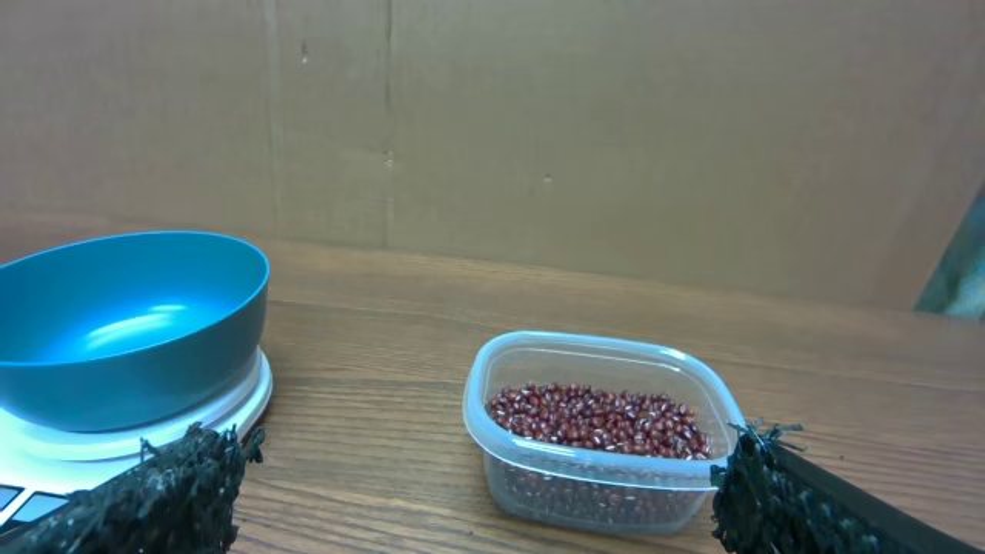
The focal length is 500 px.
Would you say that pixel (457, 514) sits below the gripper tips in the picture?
Yes.
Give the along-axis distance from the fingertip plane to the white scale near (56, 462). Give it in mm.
Close to 133 millimeters.
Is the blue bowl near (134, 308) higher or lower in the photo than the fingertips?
In the photo, the blue bowl near (134, 308) appears higher than the fingertips.
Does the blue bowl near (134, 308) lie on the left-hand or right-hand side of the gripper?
That's left.
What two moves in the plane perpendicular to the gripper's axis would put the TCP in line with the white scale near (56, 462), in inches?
It's 9.5 inches to the left and 5.4 inches down in the gripper's frame.
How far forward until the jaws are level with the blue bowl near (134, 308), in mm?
Something like 257 millimeters.
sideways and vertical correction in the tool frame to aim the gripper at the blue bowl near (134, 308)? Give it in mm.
In gripper coordinates, pointing the fingers straight at the blue bowl near (134, 308) calls for a shift of 270 millimeters to the left and 108 millimeters down.
